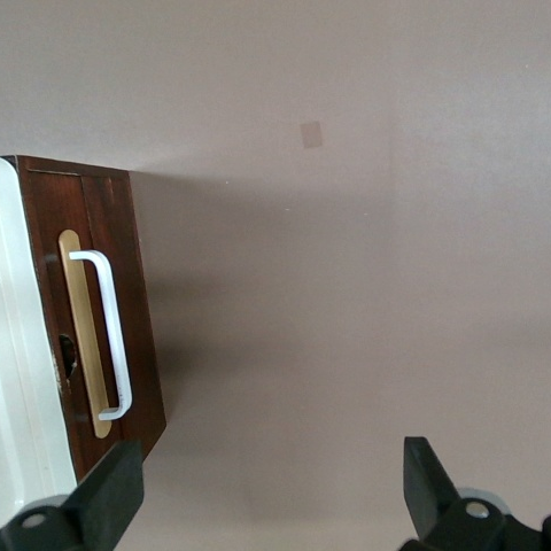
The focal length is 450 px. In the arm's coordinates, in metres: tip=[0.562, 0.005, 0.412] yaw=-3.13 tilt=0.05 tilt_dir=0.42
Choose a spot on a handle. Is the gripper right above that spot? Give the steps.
Handle: pixel (111, 334)
Going straight down, the gripper lands at: (306, 263)
Gap right in the picture ≈ -0.186 m
Gap up in the picture ≈ -0.048 m
Picture right, in the arm's axes = (cos(yaw), sin(yaw)) = (cos(-3.13), sin(-3.13)) = (-1.000, -0.012)
Picture up, in the arm's axes = (-sin(yaw), cos(yaw)) = (0.012, -1.000)
Move = gap right * picture right + gap up * picture up = -0.186 * (-1.000, -0.012) + (-0.048) * (0.012, -1.000) = (0.185, 0.050) m
New position = tip + move = (0.562, 0.005) + (0.185, 0.050) = (0.747, 0.055) m
Length of the move = sqrt(0.185^2 + 0.050^2) = 0.192 m
Lined up (within 0.02 m)? 0.192 >= 0.02, so no
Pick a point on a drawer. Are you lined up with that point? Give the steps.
Drawer: pixel (105, 309)
Going straight down, the gripper lands at: (306, 263)
Gap right in the picture ≈ -0.189 m
Gap up in the picture ≈ -0.023 m
Picture right, in the arm's axes = (cos(yaw), sin(yaw)) = (cos(-3.13), sin(-3.13)) = (-1.000, -0.012)
Picture up, in the arm's axes = (-sin(yaw), cos(yaw)) = (0.012, -1.000)
Move = gap right * picture right + gap up * picture up = -0.189 * (-1.000, -0.012) + (-0.023) * (0.012, -1.000) = (0.189, 0.025) m
New position = tip + move = (0.562, 0.005) + (0.189, 0.025) = (0.751, 0.030) m
Length of the move = sqrt(0.189^2 + 0.025^2) = 0.191 m
Lined up (within 0.02 m)? 0.191 >= 0.02, so no
